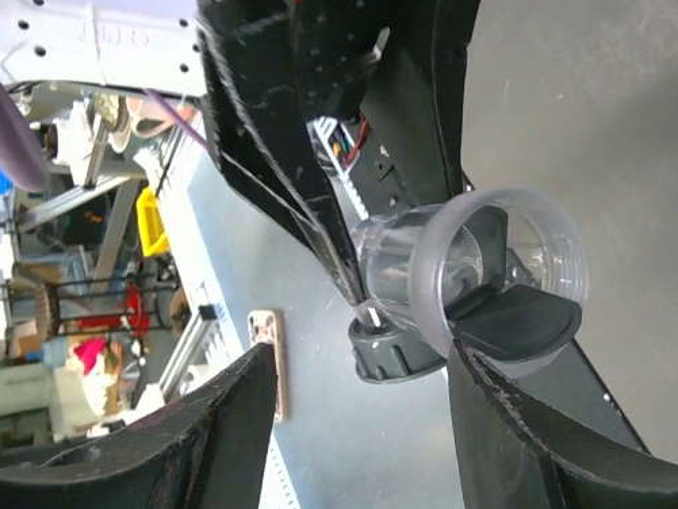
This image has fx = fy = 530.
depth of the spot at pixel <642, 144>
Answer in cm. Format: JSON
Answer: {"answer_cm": 34.3}
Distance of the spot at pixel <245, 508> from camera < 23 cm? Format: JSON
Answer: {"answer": true}
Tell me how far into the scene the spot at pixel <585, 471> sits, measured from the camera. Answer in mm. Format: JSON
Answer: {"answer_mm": 64}
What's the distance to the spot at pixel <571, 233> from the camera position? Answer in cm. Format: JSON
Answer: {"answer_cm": 15.8}
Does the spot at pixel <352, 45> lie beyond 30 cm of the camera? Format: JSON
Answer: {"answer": false}
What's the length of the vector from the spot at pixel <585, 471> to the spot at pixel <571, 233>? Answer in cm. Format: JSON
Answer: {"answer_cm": 10.8}
